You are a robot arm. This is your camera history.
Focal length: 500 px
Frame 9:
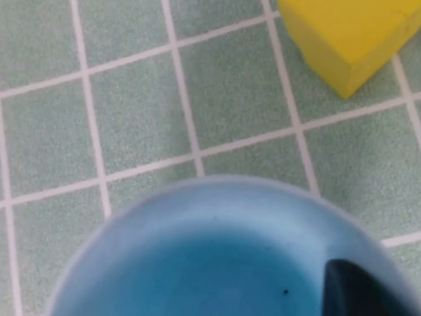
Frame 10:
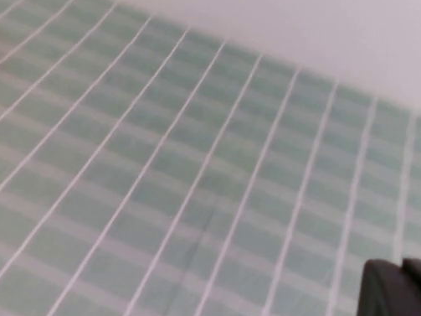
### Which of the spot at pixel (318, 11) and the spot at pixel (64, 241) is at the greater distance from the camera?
The more distant is the spot at pixel (318, 11).

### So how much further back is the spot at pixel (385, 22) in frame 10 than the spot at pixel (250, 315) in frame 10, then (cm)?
It's 17.5cm farther away.

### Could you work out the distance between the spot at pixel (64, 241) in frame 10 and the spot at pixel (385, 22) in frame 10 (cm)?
Around 41.6cm, point to point.

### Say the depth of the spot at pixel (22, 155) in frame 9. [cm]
It's about 24.7cm away.

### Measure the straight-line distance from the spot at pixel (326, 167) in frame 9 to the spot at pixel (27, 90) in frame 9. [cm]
15.1cm or so.

